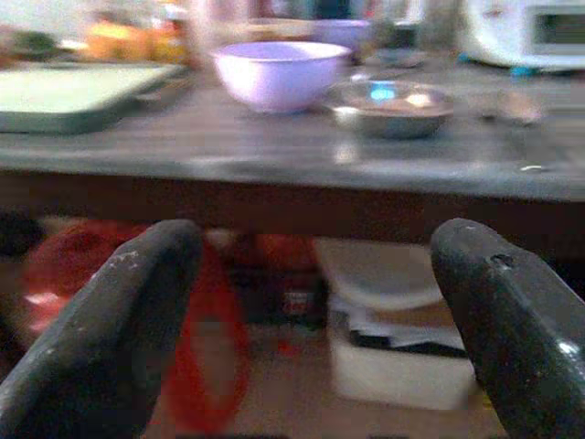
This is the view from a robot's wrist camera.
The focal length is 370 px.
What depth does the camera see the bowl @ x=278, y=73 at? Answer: ~0.390 metres.
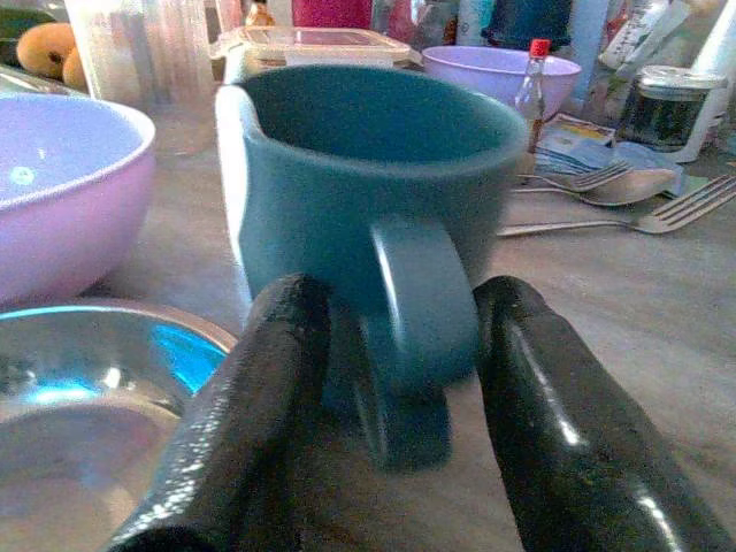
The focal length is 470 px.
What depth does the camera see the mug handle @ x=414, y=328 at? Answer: ~0.073 metres.
